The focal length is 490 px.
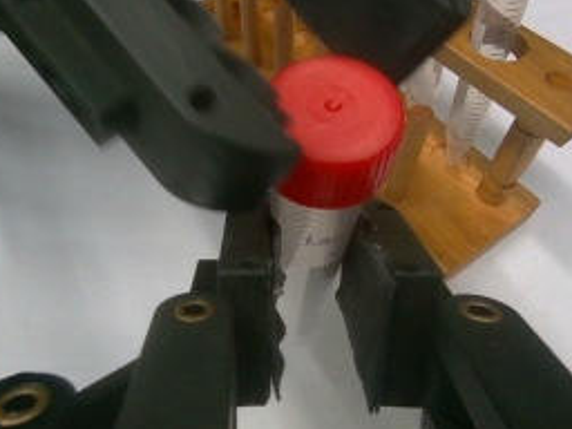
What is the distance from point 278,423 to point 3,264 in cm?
15.1

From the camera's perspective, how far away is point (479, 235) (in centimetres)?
22.8

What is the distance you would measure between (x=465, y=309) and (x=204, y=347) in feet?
0.126

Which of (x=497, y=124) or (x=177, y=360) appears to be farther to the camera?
(x=497, y=124)

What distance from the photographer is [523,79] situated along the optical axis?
0.183 metres

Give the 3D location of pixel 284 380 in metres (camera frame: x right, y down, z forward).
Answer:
(-0.001, 0.069, 0.203)

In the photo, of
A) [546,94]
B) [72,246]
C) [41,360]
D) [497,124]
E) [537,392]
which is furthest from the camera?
[497,124]

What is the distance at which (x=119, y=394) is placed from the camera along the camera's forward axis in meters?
0.064

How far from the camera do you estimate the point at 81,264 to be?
0.230 m

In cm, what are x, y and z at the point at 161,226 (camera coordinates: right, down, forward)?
(-6.3, 0.6, 24.3)

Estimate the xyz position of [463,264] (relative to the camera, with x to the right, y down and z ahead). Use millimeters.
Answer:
(79, 22, 222)

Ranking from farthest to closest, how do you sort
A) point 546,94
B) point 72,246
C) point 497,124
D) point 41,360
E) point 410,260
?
point 497,124 → point 72,246 → point 41,360 → point 546,94 → point 410,260

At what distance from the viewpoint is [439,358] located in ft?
0.247

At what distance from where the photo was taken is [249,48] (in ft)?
0.916

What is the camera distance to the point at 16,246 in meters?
0.234

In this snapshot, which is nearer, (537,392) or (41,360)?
(537,392)

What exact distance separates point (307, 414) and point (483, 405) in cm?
15.3

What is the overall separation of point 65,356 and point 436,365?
7.08 inches

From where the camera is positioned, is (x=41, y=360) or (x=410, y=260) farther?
(x=41, y=360)

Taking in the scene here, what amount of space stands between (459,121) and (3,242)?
228 mm

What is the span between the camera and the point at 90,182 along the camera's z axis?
0.845ft

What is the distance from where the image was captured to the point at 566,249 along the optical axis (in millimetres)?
243

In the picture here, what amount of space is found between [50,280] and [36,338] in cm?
2.9
